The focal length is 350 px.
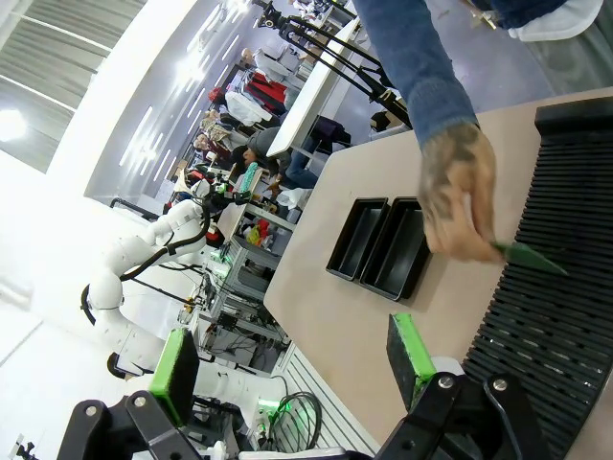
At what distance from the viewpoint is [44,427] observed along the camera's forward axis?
2106mm

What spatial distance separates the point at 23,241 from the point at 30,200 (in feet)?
1.705

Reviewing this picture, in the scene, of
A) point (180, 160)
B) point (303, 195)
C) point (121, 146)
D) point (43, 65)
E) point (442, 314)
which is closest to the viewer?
point (442, 314)

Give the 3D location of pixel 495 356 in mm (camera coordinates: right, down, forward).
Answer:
(216, 135, 344)

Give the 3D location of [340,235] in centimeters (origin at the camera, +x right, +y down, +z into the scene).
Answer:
(7.7, -0.8, 82.2)

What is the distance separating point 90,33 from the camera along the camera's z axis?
3.158 m

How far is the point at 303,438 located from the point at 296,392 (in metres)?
0.155

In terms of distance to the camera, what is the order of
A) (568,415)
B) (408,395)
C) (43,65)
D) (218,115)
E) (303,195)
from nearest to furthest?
(408,395), (568,415), (303,195), (43,65), (218,115)

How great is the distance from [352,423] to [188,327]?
2.171 metres

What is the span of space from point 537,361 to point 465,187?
202 millimetres

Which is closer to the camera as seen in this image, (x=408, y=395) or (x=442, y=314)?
(x=408, y=395)

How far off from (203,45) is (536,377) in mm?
6062

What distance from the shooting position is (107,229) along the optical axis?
378.0 cm

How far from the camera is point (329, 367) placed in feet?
2.214

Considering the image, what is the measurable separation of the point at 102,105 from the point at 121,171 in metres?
1.533

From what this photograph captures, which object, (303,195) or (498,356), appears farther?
(303,195)

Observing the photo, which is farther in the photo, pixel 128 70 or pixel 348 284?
pixel 128 70

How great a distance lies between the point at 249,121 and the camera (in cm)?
450.3

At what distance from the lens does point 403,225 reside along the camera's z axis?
65.4cm

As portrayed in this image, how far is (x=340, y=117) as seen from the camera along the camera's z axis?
441.4cm

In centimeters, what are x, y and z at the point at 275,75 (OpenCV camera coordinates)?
(-54.8, -273.0, 535.6)

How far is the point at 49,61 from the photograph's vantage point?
302.3 centimetres

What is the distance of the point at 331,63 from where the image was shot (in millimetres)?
1767
